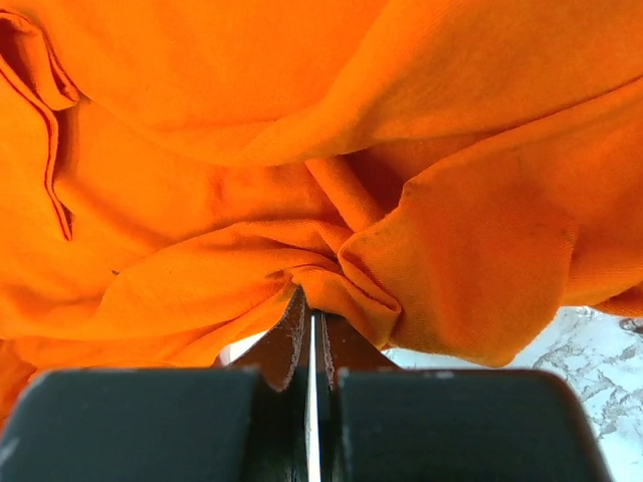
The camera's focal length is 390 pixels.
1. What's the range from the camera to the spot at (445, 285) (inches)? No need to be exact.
Somewhere near 4 inches.
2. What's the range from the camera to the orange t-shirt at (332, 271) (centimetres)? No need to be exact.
13 centimetres or so.
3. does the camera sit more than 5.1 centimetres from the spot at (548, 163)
Yes.
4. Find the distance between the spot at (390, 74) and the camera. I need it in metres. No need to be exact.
I'd estimate 0.10 metres.
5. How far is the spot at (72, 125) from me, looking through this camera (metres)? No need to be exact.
It's roughly 0.19 metres from the lens.
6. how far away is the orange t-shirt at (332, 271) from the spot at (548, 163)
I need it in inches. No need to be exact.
Roughly 3 inches in a straight line.
